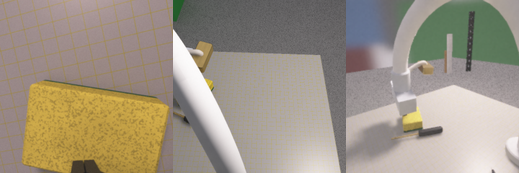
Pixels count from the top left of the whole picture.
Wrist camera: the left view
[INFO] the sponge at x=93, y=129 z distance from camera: 15.9 cm
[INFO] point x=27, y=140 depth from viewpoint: 16.5 cm
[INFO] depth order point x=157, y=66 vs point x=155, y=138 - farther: Point x=157, y=66
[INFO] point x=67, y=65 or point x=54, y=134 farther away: Point x=67, y=65
